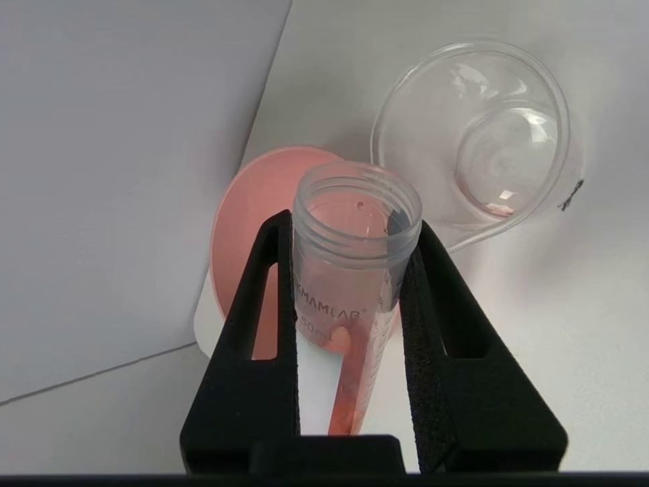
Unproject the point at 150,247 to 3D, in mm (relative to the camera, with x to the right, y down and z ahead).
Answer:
(-145, 3, 358)

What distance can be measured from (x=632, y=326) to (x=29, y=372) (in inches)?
15.90

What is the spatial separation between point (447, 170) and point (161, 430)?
43.3cm

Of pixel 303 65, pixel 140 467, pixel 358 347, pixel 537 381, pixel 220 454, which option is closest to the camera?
pixel 220 454

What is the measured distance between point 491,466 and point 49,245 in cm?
30.8

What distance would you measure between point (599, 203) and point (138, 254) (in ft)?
1.07

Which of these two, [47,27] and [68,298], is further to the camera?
[68,298]

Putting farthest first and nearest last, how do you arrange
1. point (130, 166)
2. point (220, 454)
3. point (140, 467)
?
point (140, 467) → point (130, 166) → point (220, 454)

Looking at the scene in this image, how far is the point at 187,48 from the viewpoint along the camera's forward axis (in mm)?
299

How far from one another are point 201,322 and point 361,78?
0.28 metres

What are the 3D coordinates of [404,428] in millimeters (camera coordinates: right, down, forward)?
(60, 140, 333)

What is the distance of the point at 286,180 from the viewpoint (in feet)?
0.98

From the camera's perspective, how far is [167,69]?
11.58 inches

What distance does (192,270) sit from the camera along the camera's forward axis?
41.1 cm

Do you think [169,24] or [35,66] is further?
[169,24]

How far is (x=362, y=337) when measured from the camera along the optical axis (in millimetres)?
120

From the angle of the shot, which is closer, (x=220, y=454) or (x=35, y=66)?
(x=220, y=454)

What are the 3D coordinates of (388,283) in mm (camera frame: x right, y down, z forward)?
(16, 10, 110)

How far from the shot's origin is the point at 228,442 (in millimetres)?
66

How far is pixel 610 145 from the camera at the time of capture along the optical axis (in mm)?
247

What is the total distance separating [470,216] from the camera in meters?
0.29

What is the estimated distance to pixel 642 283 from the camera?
0.24 metres

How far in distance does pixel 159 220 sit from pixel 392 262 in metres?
0.29
